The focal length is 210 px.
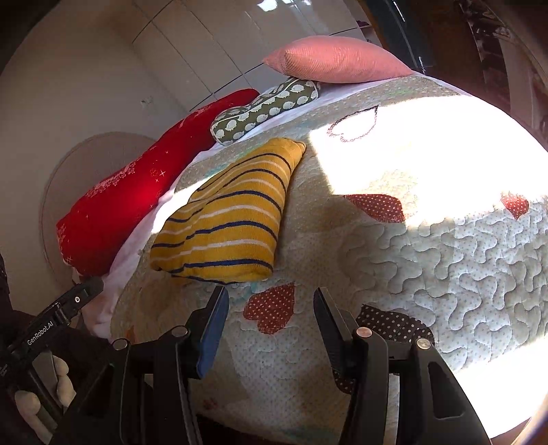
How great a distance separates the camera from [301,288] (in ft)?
0.675

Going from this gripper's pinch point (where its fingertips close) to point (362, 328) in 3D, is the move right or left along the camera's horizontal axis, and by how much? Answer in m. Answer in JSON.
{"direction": "right", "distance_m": 0.037}

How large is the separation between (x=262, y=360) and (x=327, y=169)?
0.890 ft

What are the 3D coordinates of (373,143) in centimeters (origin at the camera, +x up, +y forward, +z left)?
(14.6, 28.5, -16.4)

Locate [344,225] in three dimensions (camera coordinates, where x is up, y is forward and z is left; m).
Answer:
(0.011, 0.226, -0.082)

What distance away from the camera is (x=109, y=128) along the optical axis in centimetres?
122.4

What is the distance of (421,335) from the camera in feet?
0.375

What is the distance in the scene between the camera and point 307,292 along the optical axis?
19.9cm

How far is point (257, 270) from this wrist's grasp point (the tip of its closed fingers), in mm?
76

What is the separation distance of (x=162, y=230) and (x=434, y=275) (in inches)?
13.64

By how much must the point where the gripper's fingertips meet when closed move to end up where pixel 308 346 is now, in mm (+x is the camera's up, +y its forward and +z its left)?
(-59, 32, -31)

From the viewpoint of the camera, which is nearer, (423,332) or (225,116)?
(423,332)

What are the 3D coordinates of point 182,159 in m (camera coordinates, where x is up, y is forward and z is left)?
(0.313, 0.769, 0.362)

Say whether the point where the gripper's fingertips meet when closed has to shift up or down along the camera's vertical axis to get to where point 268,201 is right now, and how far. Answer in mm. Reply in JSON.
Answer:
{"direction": "up", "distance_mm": 76}

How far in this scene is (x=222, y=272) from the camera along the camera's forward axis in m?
0.223

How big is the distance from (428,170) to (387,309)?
0.183m

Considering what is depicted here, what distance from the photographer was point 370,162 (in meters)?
0.263

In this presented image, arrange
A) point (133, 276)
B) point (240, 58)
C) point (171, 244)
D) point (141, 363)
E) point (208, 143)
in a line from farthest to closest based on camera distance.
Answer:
point (240, 58) > point (208, 143) > point (133, 276) > point (171, 244) > point (141, 363)

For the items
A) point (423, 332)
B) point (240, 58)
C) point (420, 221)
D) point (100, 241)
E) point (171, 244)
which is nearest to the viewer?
point (423, 332)

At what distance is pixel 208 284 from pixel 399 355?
26.2cm

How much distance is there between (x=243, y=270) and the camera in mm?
208

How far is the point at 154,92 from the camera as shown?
1661 millimetres

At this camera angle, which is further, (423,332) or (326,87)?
(326,87)

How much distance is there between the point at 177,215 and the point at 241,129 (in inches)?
19.13

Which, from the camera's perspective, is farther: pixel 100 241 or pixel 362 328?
pixel 100 241

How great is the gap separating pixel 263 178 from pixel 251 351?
199mm

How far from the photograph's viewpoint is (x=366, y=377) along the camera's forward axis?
51 millimetres
